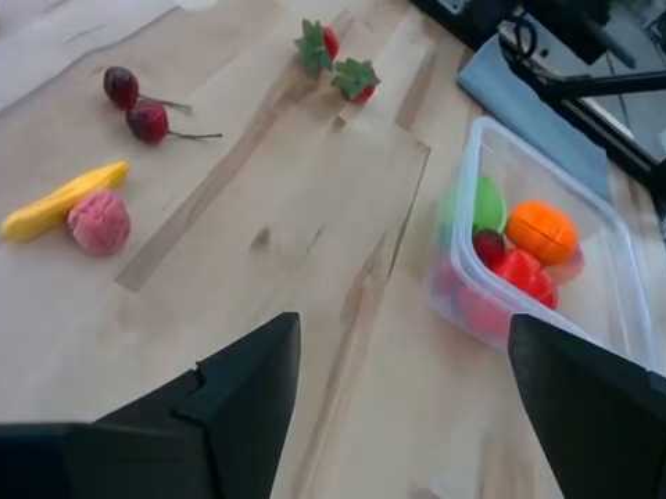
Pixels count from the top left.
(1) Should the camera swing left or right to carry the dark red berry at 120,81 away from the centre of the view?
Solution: right
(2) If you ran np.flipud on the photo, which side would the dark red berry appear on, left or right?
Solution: left
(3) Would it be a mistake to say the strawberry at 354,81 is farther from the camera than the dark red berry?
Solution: no
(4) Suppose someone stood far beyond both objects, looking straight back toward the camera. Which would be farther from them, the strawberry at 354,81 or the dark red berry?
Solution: the dark red berry
